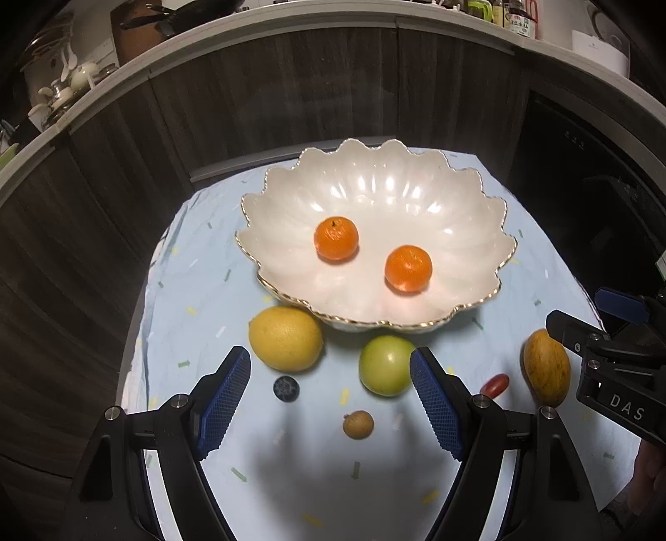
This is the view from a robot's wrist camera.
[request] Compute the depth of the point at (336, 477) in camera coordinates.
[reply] Roughly 15.5 cm from the viewpoint.
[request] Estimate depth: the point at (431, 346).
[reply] Somewhere near 21.3 cm.
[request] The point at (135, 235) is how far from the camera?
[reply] Approximately 71.1 cm.
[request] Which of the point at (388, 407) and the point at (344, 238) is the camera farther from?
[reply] The point at (344, 238), by depth.
